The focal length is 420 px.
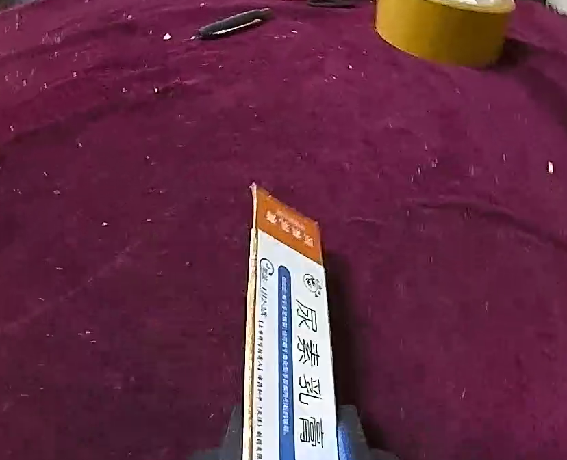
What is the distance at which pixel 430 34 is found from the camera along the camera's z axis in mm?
268

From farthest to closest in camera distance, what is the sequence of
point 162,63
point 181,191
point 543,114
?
point 162,63
point 543,114
point 181,191

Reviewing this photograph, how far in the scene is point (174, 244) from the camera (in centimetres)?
17.1

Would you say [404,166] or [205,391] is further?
[404,166]

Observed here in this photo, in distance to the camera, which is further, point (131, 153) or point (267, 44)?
point (267, 44)

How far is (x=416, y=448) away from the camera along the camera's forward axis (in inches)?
4.46

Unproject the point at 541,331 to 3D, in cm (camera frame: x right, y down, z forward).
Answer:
(10.1, 3.6, 13.9)

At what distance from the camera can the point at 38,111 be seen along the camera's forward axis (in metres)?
0.26

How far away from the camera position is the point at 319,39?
0.985 feet

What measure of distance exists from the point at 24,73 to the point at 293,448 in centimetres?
39.2

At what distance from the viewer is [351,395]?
0.415ft

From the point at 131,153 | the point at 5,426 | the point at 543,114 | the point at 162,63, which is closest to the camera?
the point at 5,426

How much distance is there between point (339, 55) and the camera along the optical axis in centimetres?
28.2

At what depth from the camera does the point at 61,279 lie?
6.37 inches

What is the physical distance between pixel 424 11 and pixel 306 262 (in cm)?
22.8

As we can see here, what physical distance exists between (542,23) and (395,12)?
224mm

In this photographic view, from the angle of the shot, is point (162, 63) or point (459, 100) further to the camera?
point (162, 63)

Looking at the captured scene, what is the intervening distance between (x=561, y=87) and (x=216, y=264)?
286 mm

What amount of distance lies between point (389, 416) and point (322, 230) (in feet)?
0.26

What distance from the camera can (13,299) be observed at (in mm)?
156

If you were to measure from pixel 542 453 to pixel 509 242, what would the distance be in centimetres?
9.2

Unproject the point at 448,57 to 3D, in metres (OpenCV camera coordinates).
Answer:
(0.118, -0.132, 0.276)

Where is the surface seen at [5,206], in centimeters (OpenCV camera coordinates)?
(-15.3, -2.0, 19.7)
